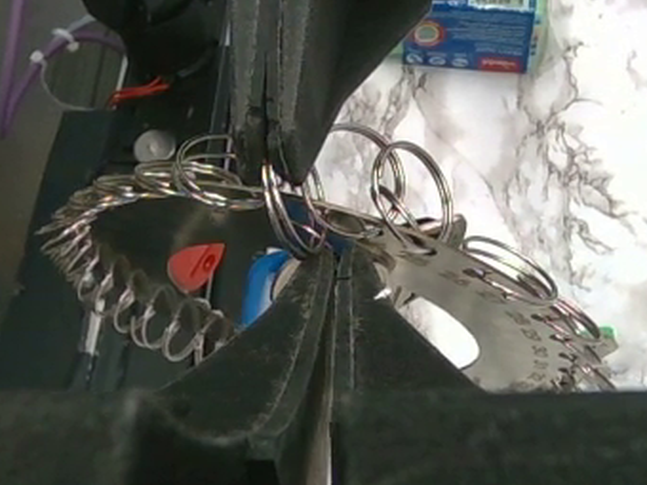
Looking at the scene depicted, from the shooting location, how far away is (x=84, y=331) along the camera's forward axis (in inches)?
18.70

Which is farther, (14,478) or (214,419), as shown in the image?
(214,419)

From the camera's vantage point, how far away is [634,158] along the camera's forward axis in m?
0.485

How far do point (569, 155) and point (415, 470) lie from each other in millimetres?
490

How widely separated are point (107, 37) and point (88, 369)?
270mm

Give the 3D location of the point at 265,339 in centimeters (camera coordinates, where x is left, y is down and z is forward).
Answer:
(0.7, 1.2, 9.9)

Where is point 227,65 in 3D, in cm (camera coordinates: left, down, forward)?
(7.4, -13.7, 57.2)

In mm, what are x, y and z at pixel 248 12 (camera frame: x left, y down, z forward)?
(13, -39, 126)

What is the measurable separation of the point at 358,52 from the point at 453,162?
0.349 metres

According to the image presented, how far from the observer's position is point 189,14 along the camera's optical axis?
0.511 meters

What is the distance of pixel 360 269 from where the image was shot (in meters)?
0.132

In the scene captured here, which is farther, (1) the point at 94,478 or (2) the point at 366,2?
(2) the point at 366,2

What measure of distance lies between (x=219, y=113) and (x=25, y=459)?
0.517 metres

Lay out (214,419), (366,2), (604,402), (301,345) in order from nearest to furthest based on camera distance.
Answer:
(604,402) → (214,419) → (301,345) → (366,2)

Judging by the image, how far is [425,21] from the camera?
1.629ft

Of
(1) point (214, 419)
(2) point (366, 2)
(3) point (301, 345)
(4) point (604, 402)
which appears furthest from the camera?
(2) point (366, 2)

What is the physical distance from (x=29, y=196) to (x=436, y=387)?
49.6 centimetres

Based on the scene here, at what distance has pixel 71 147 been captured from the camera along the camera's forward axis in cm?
54.0

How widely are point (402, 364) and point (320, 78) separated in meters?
0.067

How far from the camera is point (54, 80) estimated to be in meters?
0.574

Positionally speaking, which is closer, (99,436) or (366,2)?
(99,436)

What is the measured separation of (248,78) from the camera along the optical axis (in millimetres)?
126

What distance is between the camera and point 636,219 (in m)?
0.466
